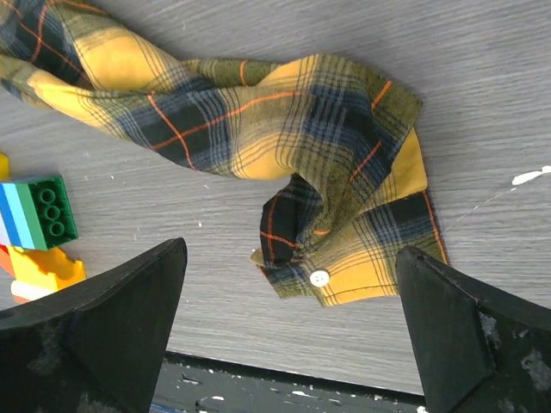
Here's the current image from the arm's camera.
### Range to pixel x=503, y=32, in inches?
~6.8 inches.

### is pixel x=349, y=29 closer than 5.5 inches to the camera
No.

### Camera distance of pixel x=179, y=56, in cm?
~26.1 centimetres.

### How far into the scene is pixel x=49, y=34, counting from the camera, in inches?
~10.4 inches.

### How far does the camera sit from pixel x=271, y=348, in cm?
~29.9 centimetres.

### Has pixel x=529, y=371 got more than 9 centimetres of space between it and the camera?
No.

